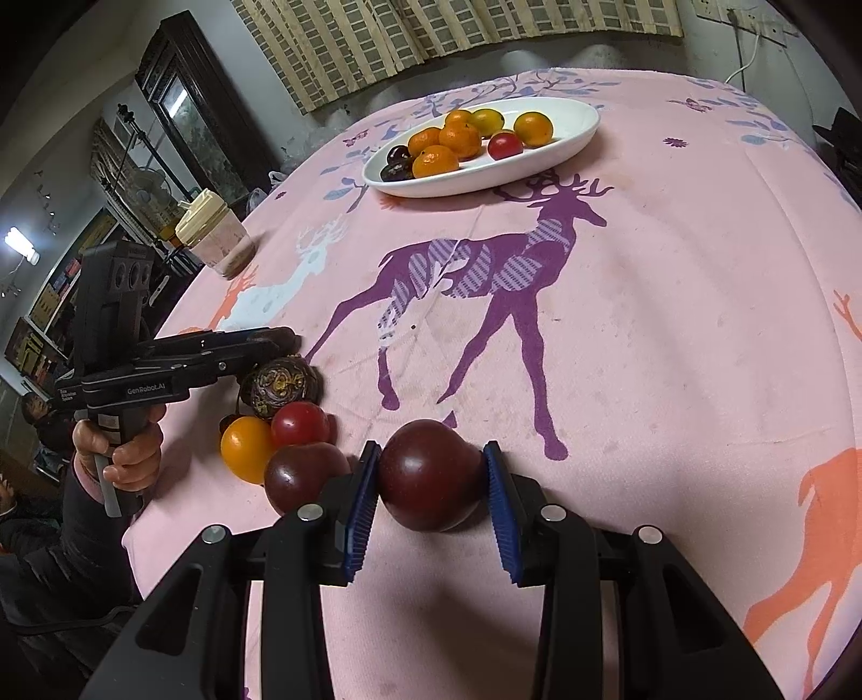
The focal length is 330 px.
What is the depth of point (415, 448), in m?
0.104
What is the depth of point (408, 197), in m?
0.268
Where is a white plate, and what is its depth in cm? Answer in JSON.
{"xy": [576, 120], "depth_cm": 25.1}
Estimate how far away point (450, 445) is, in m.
0.105
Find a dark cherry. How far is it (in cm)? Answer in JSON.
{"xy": [432, 480], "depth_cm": 9.9}
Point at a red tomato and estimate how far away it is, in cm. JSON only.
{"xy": [300, 421], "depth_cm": 15.5}
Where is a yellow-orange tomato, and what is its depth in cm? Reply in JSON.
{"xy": [247, 441], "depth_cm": 15.4}
